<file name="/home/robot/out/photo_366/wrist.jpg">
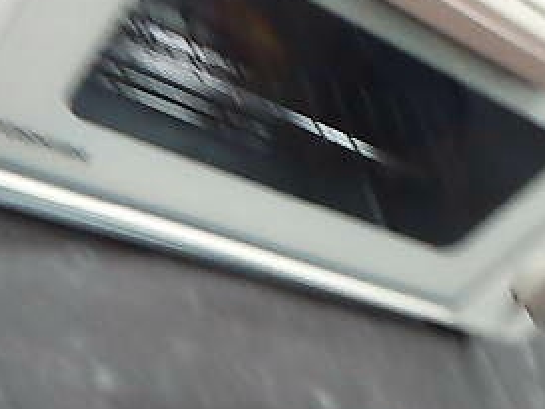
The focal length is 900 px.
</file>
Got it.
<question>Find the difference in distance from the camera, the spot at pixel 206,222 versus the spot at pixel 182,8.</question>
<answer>approximately 8.7cm</answer>
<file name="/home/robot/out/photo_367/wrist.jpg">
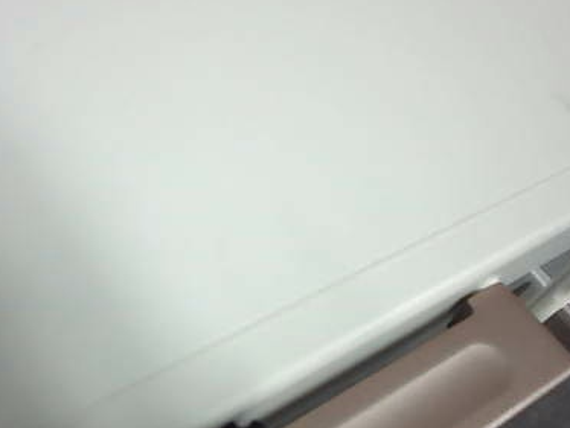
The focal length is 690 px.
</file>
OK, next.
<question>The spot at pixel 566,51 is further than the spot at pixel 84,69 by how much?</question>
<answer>approximately 4.4cm</answer>
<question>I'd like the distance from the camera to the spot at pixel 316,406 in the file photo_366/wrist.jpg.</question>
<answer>approximately 44.5cm</answer>
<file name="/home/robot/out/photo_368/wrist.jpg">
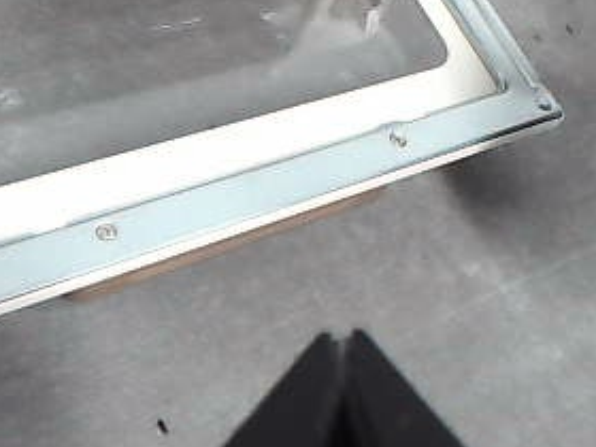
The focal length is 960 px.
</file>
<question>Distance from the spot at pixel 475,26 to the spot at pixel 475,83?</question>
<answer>approximately 3.4cm</answer>
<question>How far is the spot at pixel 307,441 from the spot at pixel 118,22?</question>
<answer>approximately 34.7cm</answer>
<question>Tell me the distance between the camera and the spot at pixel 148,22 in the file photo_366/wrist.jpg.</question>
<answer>approximately 33.5cm</answer>
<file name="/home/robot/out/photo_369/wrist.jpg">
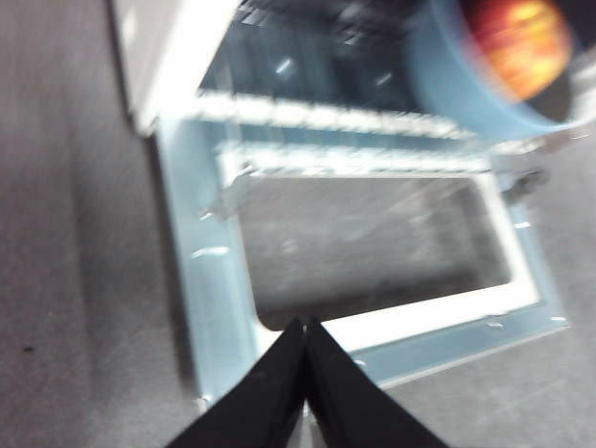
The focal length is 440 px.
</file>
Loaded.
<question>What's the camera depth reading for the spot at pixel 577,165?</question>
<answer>approximately 53.6cm</answer>
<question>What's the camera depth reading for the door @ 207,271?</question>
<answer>approximately 21.8cm</answer>
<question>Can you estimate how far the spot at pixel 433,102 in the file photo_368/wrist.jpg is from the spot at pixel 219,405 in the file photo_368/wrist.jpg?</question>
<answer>approximately 14.9cm</answer>
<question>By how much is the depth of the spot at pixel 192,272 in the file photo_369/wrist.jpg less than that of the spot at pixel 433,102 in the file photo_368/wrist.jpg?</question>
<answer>18.4cm</answer>
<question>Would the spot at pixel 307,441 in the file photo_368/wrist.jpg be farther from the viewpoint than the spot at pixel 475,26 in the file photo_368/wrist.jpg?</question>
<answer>no</answer>
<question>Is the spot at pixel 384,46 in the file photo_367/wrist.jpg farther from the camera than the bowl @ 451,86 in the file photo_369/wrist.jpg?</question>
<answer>no</answer>
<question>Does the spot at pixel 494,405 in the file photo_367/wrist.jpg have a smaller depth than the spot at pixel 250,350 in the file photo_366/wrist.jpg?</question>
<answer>yes</answer>
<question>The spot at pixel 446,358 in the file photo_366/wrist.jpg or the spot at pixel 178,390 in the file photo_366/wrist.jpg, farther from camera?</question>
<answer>the spot at pixel 446,358 in the file photo_366/wrist.jpg</answer>
